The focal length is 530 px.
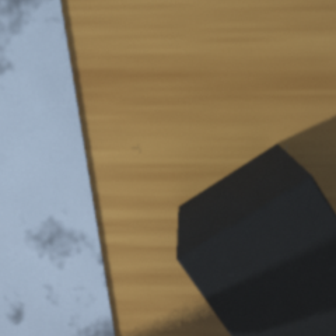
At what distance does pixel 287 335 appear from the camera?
11.5 centimetres

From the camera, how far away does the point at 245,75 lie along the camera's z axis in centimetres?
14.6

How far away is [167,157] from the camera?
0.151m

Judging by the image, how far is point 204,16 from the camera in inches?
5.63

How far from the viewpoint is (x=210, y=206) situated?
0.132 meters

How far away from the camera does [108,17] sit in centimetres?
14.4
